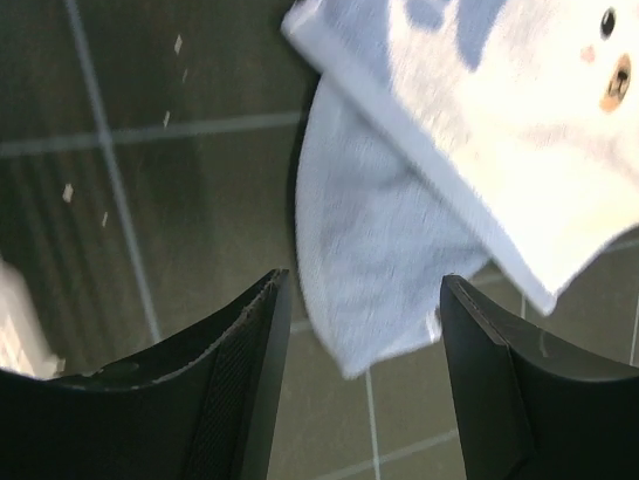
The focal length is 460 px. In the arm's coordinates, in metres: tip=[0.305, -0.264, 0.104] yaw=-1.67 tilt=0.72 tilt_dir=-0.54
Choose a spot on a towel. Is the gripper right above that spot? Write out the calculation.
Towel: at (513, 111)
Going straight down, the gripper lands at: (311, 232)
Offset right in the image: about 0.102 m
Offset up in the image: about 0.055 m
Image right, in the arm's axes = (cos(yaw), sin(yaw)) = (cos(-1.67), sin(-1.67)) = (-0.099, -0.995)
Image up, in the arm's axes = (-sin(yaw), cos(yaw)) = (0.995, -0.099)
Move = offset right * image right + offset up * image up = 0.102 * (-0.099, -0.995) + 0.055 * (0.995, -0.099) = (0.045, -0.107) m
New position = tip + move = (0.305, -0.264) + (0.045, -0.107) = (0.350, -0.371) m
Length of the move = sqrt(0.045^2 + (-0.107)^2) = 0.116 m
Lined up (within 0.02 m)? 0.116 >= 0.02, so no
